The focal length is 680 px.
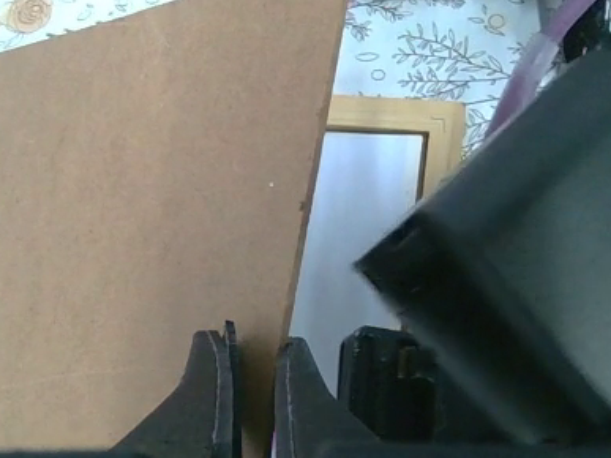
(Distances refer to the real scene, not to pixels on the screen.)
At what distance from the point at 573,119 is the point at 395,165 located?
9.40 inches

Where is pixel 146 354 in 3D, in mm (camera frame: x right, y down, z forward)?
(-37, 29, 156)

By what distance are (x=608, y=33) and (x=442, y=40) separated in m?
0.075

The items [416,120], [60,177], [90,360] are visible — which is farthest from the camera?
[416,120]

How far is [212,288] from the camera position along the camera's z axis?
150 mm

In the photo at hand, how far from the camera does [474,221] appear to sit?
0.090 meters

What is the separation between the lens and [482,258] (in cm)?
9.0

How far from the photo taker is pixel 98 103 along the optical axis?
0.610 feet

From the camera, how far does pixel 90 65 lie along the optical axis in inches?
7.55

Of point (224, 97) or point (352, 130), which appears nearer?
point (224, 97)

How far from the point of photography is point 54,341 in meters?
0.175

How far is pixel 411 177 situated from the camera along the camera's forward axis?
1.073 ft

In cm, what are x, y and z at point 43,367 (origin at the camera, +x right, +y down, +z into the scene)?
(-7.0, 3.7, 17.5)

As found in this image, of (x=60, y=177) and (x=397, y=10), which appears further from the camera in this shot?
(x=397, y=10)

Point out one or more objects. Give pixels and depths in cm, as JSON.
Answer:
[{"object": "backing board", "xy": [27, 234], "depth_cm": 19.1}]

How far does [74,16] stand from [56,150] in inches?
8.46

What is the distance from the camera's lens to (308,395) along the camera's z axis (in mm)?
102

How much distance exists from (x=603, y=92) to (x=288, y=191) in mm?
70
